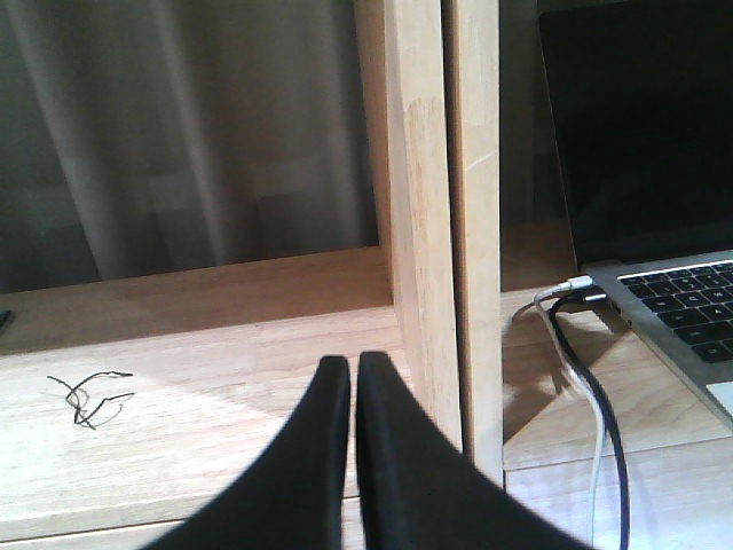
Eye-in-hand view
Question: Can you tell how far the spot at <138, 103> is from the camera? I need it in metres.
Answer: 0.587

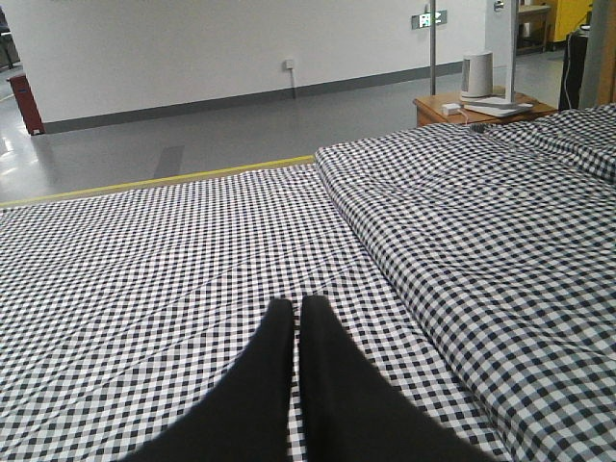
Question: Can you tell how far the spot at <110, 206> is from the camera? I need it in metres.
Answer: 1.431

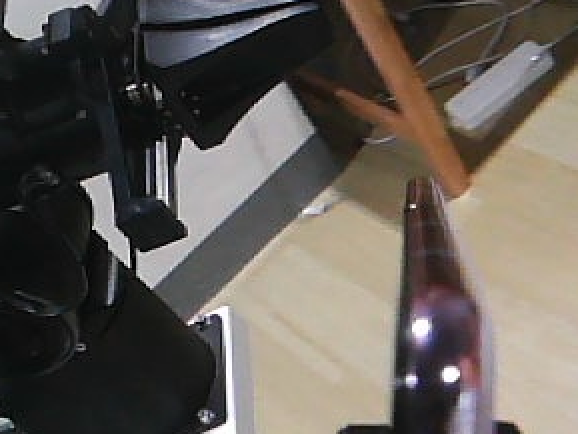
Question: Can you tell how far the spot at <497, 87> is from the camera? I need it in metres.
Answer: 1.773

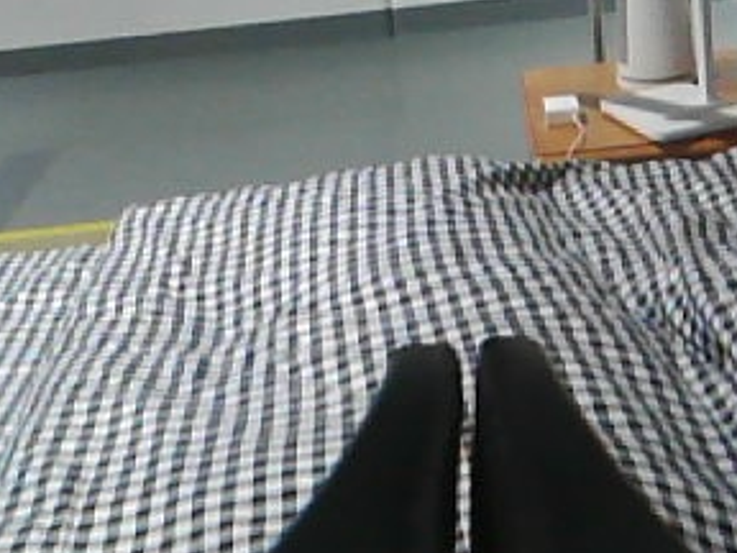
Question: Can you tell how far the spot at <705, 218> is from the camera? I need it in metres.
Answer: 1.314

